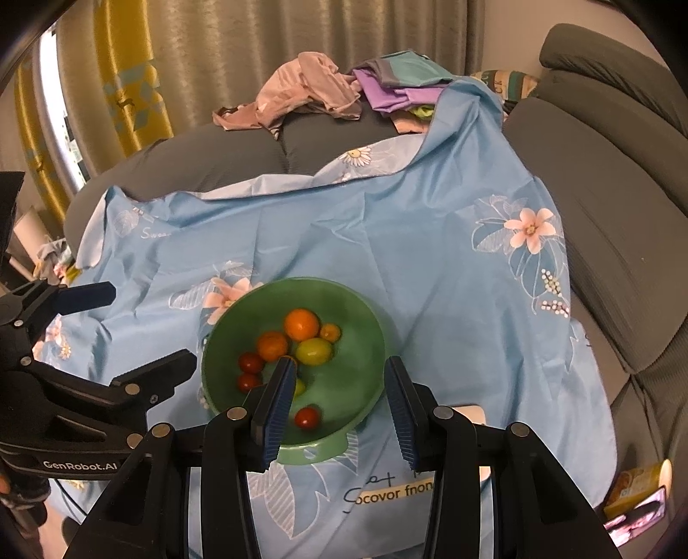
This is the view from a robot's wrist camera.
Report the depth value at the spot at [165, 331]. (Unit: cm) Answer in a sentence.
The depth of the spot at [165, 331] is 37.7 centimetres.

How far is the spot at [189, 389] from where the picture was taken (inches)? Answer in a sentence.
Relative to the camera, the spot at [189, 389] sits at a depth of 12.5 inches.

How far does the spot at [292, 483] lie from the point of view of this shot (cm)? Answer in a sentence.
The distance from the camera to the spot at [292, 483] is 23.6 centimetres.

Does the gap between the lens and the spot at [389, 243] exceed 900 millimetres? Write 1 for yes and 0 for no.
0

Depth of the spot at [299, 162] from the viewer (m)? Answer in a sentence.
From the lens, the spot at [299, 162] is about 0.565 metres away.

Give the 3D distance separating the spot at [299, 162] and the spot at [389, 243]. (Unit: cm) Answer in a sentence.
The distance separating the spot at [299, 162] and the spot at [389, 243] is roughly 30.0 centimetres.

